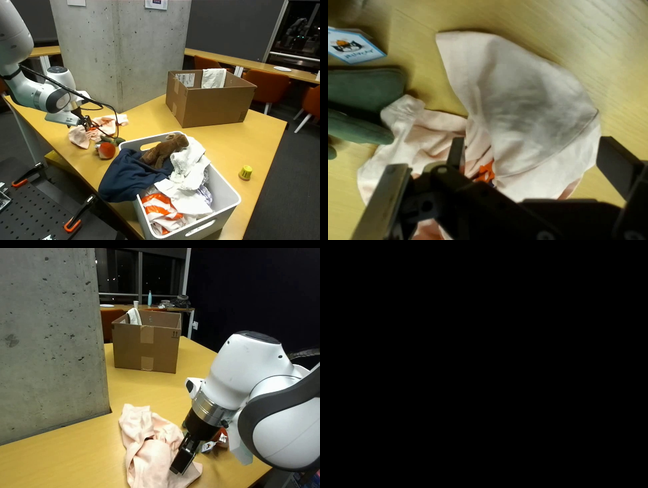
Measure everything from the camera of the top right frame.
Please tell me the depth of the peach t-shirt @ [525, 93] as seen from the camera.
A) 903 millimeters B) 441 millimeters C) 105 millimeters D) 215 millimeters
D) 215 millimeters
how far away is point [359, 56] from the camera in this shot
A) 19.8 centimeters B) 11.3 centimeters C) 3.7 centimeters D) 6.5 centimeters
A) 19.8 centimeters
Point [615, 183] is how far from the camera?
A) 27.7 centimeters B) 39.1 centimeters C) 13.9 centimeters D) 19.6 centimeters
C) 13.9 centimeters
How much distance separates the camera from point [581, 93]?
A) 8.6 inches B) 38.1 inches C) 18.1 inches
A) 8.6 inches
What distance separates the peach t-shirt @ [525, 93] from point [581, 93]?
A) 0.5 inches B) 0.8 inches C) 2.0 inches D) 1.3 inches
C) 2.0 inches
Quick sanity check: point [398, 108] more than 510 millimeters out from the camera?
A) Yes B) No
B) No
